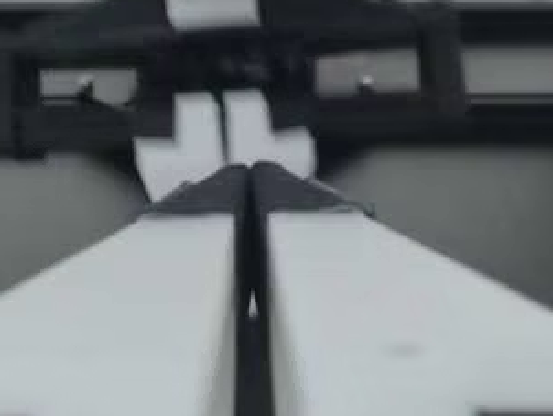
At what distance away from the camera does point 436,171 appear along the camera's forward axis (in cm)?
72.6

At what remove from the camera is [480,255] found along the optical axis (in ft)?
2.138

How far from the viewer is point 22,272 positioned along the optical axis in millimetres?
637

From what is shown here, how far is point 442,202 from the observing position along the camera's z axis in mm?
697

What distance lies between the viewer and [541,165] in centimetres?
73.4

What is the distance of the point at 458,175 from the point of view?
2.376 ft

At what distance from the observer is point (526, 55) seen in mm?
867

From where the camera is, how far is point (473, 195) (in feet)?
2.307

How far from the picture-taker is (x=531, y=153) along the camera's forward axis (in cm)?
74.5
